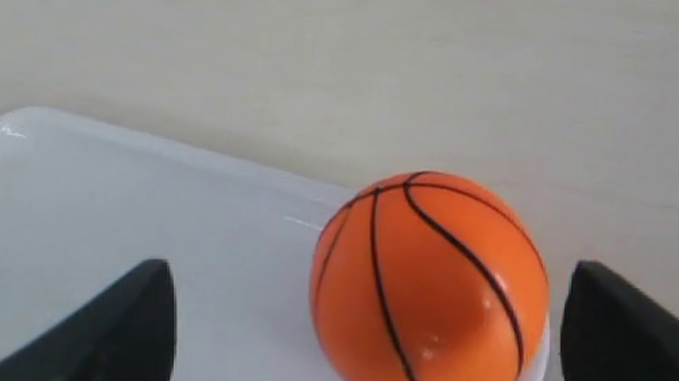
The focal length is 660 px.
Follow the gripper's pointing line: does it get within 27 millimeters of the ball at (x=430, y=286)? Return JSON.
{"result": true}
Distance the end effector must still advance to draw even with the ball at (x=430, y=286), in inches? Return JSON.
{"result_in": 0.4}
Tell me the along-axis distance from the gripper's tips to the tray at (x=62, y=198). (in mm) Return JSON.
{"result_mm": 144}
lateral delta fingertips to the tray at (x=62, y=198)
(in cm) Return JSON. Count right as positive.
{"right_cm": -12.5}
